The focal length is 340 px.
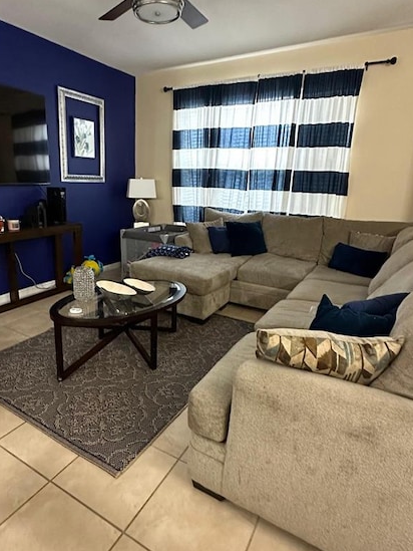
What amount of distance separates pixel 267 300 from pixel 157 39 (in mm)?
2776

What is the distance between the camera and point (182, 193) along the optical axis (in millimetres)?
4493

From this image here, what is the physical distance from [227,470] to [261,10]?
3254mm

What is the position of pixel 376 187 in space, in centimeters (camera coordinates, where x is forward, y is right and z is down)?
(363, 168, -90)

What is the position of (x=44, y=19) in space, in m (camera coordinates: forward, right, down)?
(2.76, -1.44, -2.26)

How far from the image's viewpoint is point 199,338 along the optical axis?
2712 mm

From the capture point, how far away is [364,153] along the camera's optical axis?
3.59 m

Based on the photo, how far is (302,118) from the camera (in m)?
3.71

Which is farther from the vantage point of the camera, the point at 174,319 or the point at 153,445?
the point at 174,319

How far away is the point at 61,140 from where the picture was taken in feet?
11.7

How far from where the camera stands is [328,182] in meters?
3.73

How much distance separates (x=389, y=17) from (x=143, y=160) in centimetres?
305

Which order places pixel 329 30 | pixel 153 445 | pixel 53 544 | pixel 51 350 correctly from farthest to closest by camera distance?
pixel 329 30 > pixel 51 350 > pixel 153 445 > pixel 53 544

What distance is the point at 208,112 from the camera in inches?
162

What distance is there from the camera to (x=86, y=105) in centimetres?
382

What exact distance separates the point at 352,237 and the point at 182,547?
2928mm

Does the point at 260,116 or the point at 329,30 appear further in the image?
the point at 260,116

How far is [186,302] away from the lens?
116 inches

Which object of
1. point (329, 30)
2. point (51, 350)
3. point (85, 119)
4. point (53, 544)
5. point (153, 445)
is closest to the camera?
point (53, 544)

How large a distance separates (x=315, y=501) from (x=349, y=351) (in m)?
0.50

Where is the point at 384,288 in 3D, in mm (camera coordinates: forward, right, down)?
(2145, 1026, 69)

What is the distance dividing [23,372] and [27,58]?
294 centimetres

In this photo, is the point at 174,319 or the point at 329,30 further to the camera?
the point at 329,30
